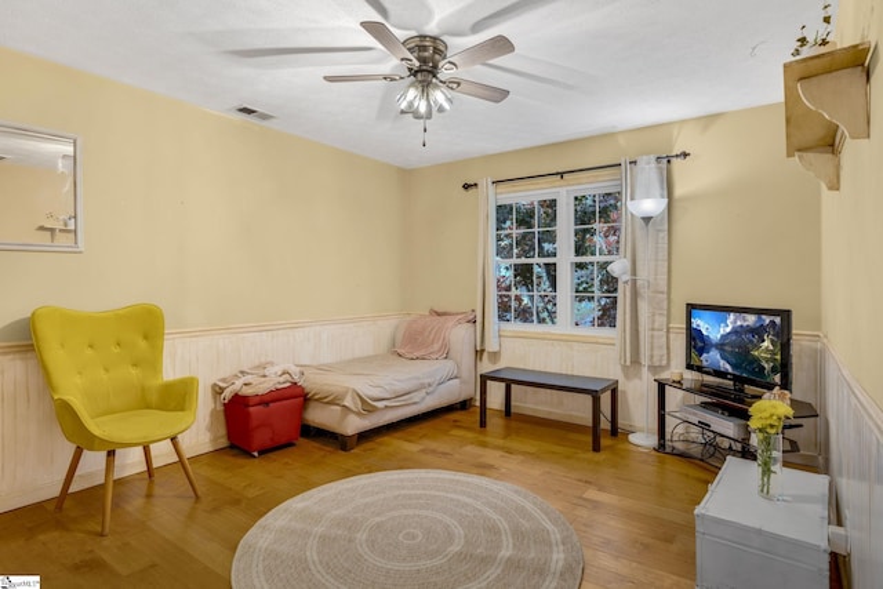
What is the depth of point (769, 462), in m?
1.82
